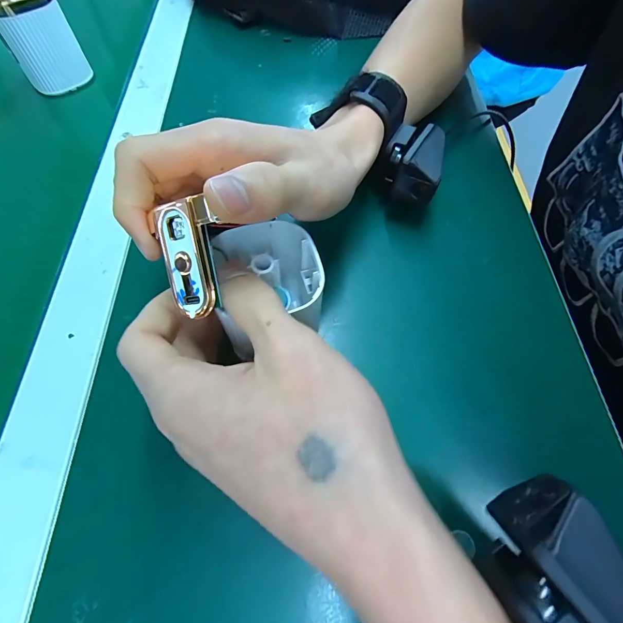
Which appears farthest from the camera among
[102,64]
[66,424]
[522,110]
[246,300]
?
[102,64]

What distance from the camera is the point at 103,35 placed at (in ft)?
3.94

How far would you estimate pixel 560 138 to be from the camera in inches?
9.94

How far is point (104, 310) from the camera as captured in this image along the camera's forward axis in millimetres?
222

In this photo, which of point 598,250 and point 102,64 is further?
point 102,64

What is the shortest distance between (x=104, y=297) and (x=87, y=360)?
1.67 inches

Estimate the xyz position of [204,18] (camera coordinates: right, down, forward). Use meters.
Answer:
(-0.121, -0.330, 0.391)

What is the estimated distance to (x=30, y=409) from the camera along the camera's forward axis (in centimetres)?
19.5

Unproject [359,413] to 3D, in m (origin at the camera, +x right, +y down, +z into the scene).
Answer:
(0.015, 0.032, 0.111)

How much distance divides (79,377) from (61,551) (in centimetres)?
8.7

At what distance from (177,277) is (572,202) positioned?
26.4cm

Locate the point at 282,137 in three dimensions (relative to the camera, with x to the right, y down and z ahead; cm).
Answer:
(-1.4, -8.3, 16.7)

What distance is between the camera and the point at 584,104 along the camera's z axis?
0.23 meters

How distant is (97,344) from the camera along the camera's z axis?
0.697ft

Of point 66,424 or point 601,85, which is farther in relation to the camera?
point 601,85

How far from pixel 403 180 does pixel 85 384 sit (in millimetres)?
236

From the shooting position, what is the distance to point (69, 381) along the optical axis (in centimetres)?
20.4

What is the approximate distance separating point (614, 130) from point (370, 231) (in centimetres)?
15.1

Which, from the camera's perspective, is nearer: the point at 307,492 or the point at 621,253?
the point at 307,492

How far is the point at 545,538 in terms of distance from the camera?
11.3cm

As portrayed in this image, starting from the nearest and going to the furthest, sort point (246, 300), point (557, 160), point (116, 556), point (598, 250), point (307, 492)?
point (307, 492) < point (246, 300) < point (116, 556) < point (598, 250) < point (557, 160)

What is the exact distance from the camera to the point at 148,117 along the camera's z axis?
1.008 feet

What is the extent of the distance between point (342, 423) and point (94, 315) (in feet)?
0.62
